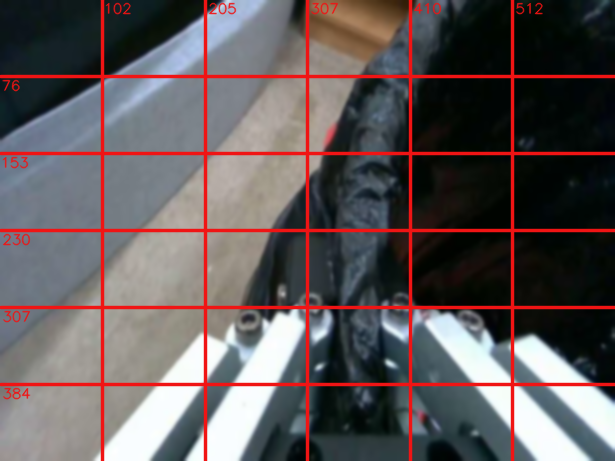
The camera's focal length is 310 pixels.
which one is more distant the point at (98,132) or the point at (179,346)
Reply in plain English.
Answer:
The point at (179,346) is deeper.
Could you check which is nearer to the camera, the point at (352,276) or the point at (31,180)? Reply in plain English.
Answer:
The point at (352,276), I think.
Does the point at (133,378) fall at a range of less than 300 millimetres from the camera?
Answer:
No
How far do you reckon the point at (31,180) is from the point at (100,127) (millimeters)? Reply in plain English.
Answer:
I get 82 millimetres.
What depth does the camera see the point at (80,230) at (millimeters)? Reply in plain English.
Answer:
It's roughly 400 millimetres from the lens.
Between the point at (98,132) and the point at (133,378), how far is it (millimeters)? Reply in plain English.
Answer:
Around 237 millimetres.
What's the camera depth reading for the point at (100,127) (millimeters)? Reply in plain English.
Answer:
It's about 366 millimetres away.
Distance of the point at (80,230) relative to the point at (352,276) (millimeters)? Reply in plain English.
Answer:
Approximately 431 millimetres.
